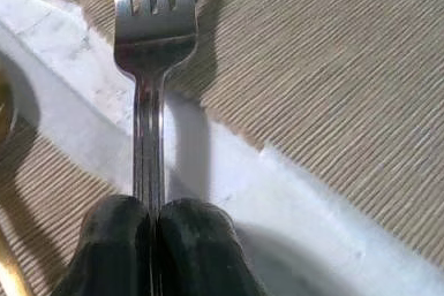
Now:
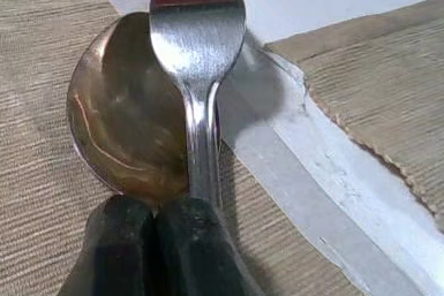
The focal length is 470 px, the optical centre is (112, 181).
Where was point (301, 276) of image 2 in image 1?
[74, 199]
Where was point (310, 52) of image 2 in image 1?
out of view
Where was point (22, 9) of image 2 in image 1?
out of view
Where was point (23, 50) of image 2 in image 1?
out of view
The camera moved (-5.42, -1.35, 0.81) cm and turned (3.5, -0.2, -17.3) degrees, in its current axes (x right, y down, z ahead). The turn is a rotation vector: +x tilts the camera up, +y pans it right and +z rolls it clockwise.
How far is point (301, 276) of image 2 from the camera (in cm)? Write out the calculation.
In image 1: (74, 199)
Lens distortion: small
With the camera's turn undone = (74, 199) rotated by (-3.5, 0.2, 17.3) degrees = (68, 215)
Disparity in x = 68 - 301 = -233 px
Pixels from centre = 68 - 112 = -44 px
Depth = (focal length · move right - pixels from centre · move ahead) / disparity = (470 · (-5.42) - (-44) · 0.81) / (-233) = (-2547.4 - (-35.64)) / (-233) = -2511.76 / (-233) = 10.8 cm
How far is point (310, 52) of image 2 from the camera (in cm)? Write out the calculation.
In image 1: out of view, so can't triangulate
Depth by eye ≈ 15.6 cm
